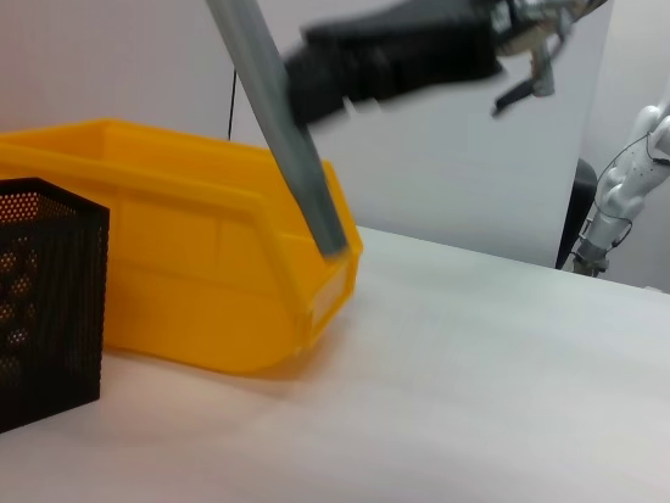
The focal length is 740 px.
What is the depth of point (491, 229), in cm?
85.6
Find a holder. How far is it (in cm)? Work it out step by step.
Location: (43, 297)
Opposite edges: (54, 186), (54, 414)
Apparent size = 414 - 186 = 228 px
Actual size ~ 12.2 cm
Depth = focal length * actual size / apparent size = 740 * 12.2 / 228 = 39.6 cm
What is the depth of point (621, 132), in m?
2.366
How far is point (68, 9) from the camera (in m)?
0.791
